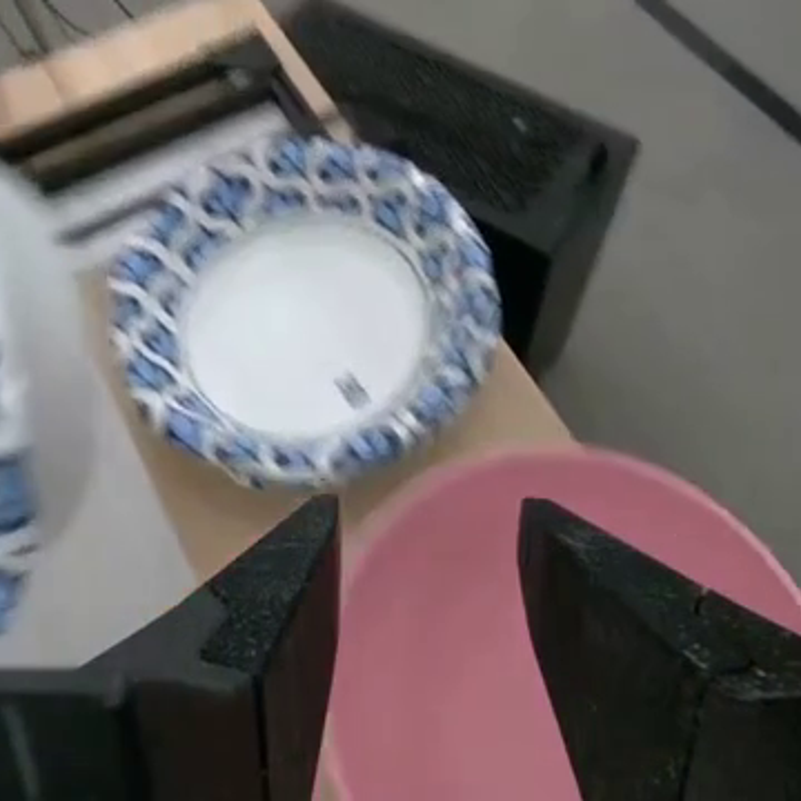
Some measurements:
does the gripper need to shift left to line up with the blue-patterned bowl at (303, 292)
(A) Yes (B) No
(A) Yes
Where along the depth axis is the blue-patterned bowl at (303, 292), counting from the camera?
(A) 0.820 m (B) 0.179 m (C) 0.084 m (D) 0.383 m
(D) 0.383 m
